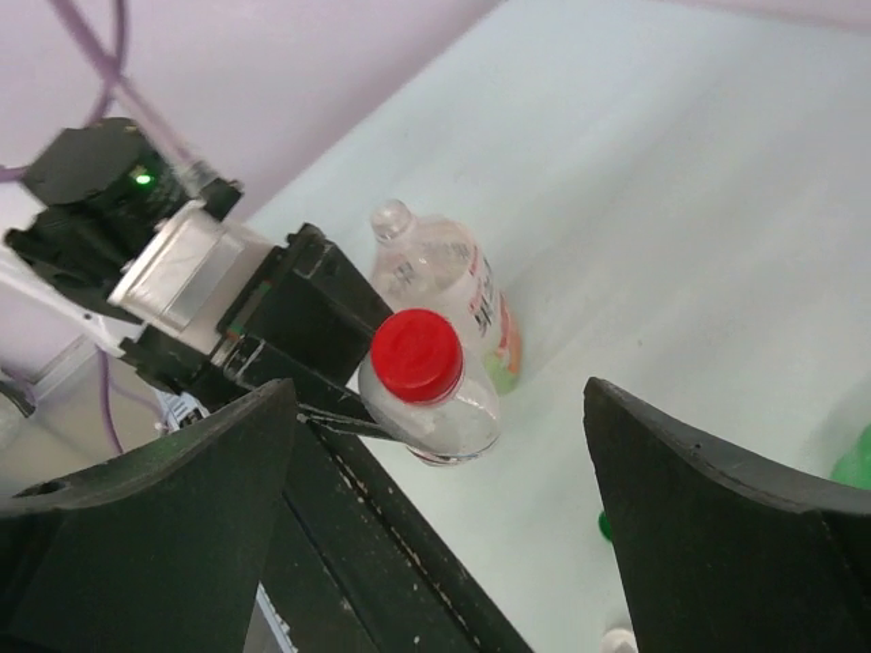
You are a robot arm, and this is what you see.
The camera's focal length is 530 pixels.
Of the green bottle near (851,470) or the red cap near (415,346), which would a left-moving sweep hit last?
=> The red cap.
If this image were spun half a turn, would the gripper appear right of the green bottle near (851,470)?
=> Yes.
